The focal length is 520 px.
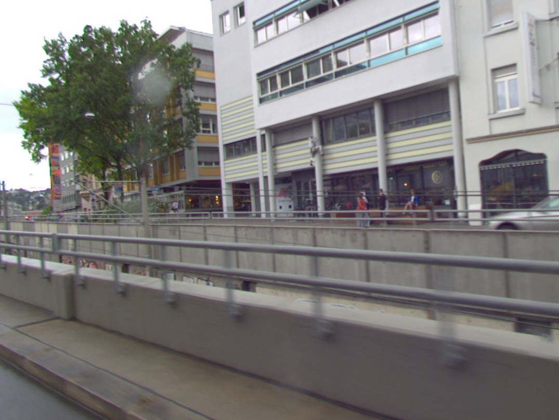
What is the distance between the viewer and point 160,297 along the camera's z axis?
22872mm

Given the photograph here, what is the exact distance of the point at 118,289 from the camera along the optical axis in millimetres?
26079

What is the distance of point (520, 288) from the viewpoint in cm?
1049

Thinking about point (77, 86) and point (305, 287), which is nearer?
point (305, 287)

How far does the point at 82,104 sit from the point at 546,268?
132 feet

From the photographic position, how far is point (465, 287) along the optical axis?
37.6 feet

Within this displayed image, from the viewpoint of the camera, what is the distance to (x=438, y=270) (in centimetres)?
1201

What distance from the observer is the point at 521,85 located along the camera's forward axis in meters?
20.6

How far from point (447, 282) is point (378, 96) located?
52.5 ft

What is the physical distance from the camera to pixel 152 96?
47321 millimetres

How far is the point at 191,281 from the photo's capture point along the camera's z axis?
20.6m

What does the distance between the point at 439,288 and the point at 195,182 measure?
145 ft

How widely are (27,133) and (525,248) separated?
195 ft

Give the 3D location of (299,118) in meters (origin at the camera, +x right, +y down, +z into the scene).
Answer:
(1.24, -5.31, 31.02)

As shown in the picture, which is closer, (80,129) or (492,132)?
(492,132)

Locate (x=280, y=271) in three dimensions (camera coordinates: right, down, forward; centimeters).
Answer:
(8, 187, 1648)

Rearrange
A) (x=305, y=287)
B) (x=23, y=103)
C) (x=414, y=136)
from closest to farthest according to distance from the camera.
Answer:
(x=305, y=287)
(x=414, y=136)
(x=23, y=103)

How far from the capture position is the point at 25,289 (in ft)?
26.4

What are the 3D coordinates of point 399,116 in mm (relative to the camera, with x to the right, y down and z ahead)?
(6212, -4724, 26358)

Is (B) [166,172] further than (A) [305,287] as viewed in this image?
Yes

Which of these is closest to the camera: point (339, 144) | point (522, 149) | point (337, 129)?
point (522, 149)

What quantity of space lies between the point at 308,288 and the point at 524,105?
12.4m

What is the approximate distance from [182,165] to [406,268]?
47582 millimetres
